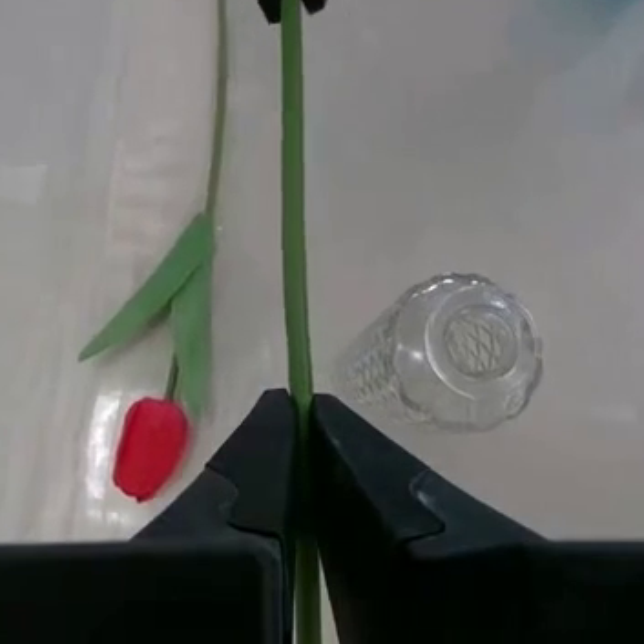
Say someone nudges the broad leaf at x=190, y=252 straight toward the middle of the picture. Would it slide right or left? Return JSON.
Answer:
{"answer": "right"}
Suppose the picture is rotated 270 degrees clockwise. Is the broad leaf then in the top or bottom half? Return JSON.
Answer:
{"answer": "bottom"}
